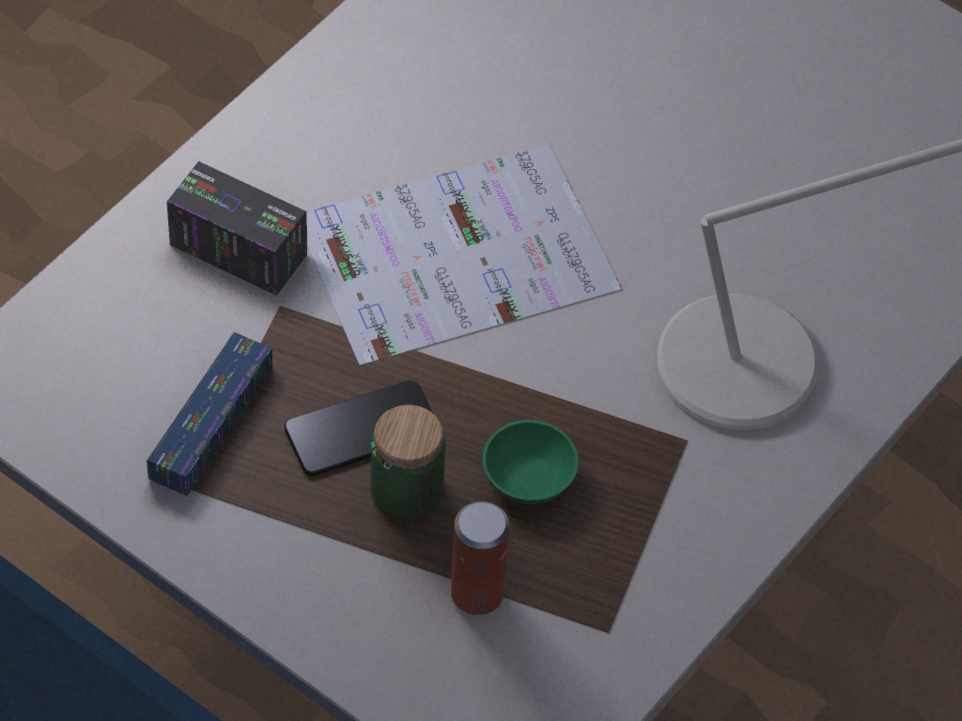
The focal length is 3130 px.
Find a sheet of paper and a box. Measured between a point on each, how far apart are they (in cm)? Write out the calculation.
Sheet of paper: at (457, 253), depth: about 335.9 cm
Box: at (237, 228), depth: about 327.4 cm
Offset across the image: about 23.0 cm
Depth offset = 335.9 - 327.4 = 8.5 cm
Straight-line distance = sqrt(offset across the image^2 + depth offset^2) = sqrt(23.0^2 + 8.5^2) = 24.5 cm
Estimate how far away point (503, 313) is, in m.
3.32
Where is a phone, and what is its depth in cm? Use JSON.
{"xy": [346, 427], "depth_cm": 321.6}
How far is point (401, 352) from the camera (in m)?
3.28
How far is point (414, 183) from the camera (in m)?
3.41
